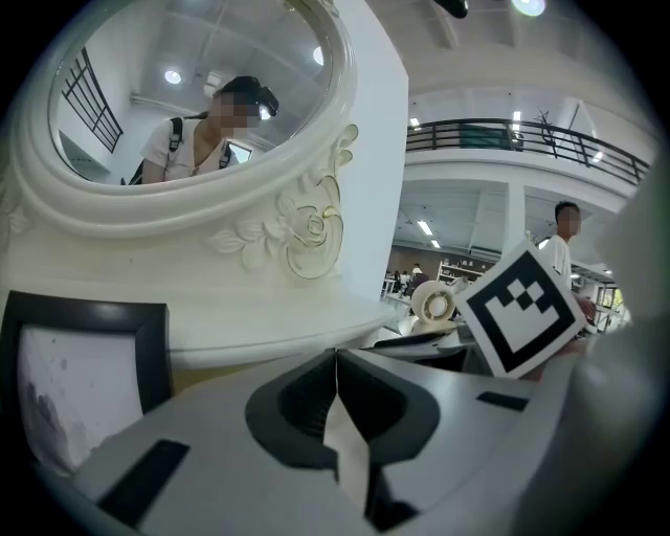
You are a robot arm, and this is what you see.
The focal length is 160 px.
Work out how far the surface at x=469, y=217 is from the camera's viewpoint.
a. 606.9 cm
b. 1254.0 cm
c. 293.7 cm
c.
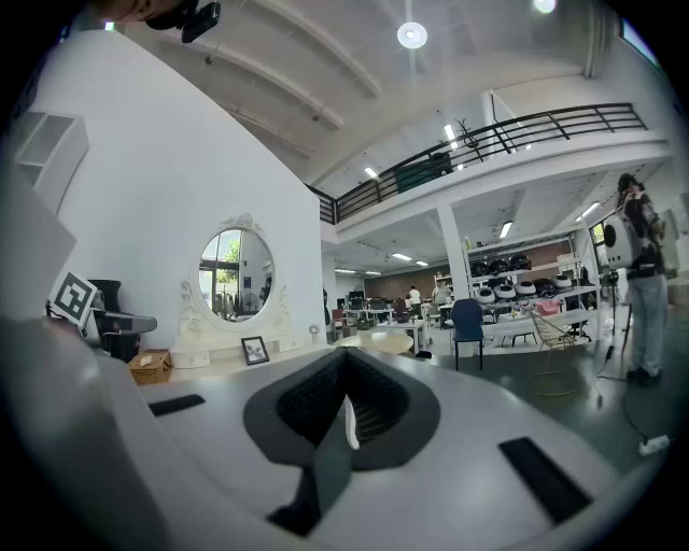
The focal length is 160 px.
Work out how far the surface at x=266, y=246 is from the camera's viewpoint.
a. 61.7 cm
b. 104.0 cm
b.
